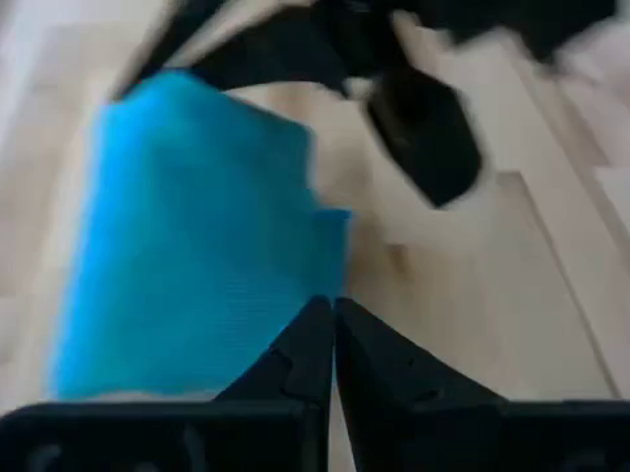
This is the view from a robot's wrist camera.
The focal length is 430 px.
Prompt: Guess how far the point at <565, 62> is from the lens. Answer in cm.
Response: 30.9 cm

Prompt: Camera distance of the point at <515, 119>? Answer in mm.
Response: 278 mm

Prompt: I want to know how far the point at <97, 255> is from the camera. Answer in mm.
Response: 119 mm

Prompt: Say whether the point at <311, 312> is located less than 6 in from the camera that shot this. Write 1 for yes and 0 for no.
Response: 1

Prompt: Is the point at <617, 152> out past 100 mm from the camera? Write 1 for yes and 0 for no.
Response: 1

